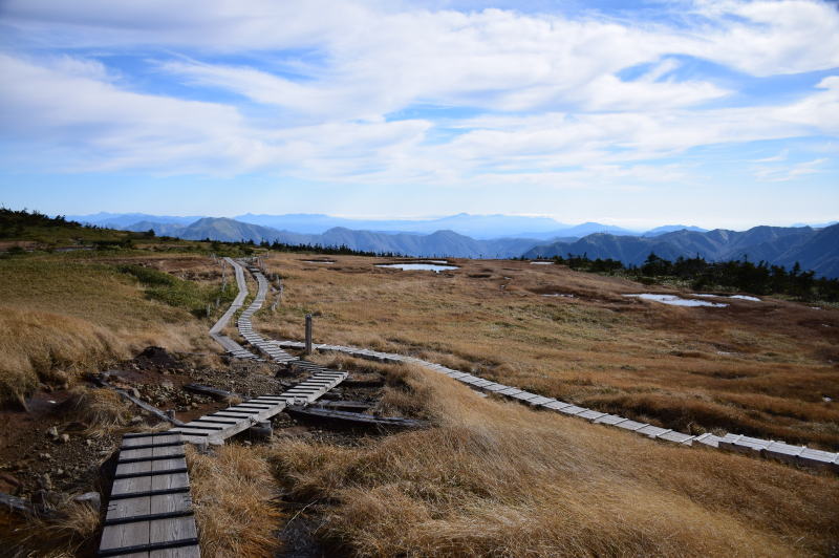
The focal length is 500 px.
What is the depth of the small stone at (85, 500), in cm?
607.0
